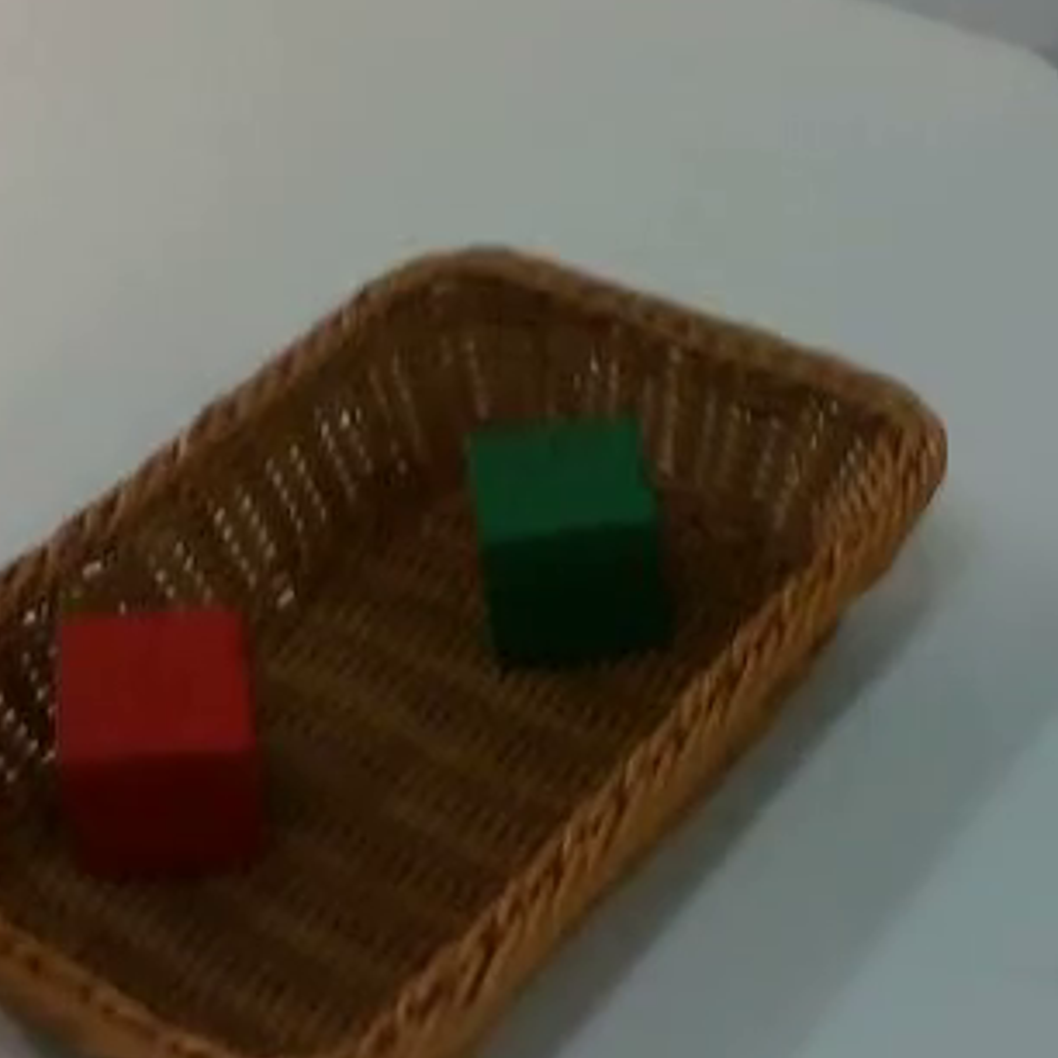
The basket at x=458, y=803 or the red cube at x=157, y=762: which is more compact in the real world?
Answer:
red cube
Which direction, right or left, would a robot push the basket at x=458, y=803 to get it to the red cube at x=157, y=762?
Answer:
left
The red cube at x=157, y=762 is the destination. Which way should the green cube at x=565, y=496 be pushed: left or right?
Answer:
left
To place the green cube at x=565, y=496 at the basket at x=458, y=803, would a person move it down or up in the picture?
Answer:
down
